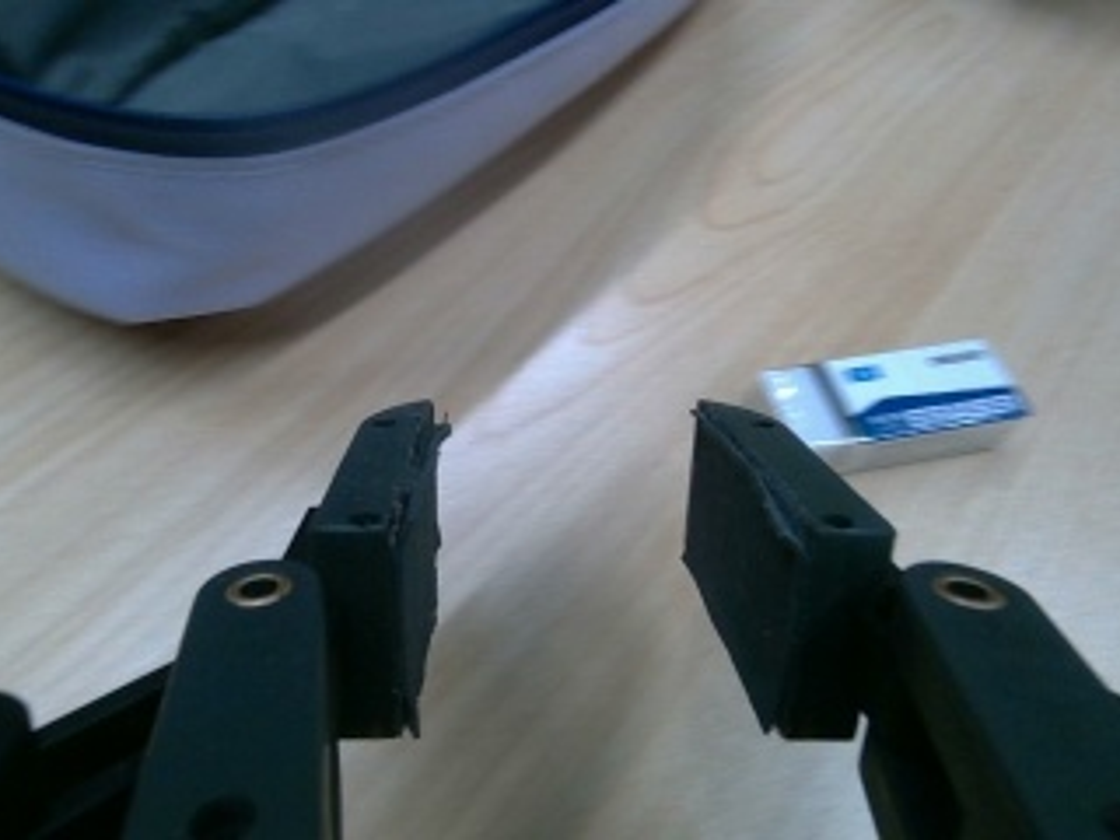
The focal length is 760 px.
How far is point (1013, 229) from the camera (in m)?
0.17
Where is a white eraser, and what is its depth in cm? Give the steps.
Pixel: (894, 407)
Endpoints: (887, 354), (905, 461)
Apparent size = √((905 - 887)² + (461 - 354)²) = 109 px
Physical size ≈ 2.0 cm
Depth = focal length · physical size / apparent size = 760 · 2.0 / 109 = 13.9 cm
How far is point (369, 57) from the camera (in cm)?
18.8
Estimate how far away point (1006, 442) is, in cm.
14.0
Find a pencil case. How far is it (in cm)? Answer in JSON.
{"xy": [166, 148], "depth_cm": 10.6}
